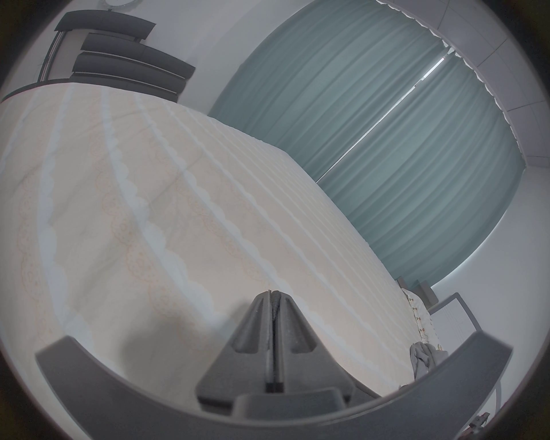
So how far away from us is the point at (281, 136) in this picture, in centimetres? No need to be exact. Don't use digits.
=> One hundred thirty-seven centimetres
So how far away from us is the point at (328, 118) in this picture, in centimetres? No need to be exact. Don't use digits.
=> One hundred fifteen centimetres
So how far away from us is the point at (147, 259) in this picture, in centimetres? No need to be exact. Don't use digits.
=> Eight centimetres
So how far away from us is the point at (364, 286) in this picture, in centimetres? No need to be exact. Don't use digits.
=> Thirty-four centimetres
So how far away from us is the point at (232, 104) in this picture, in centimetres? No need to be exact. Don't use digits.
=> One hundred fifty centimetres
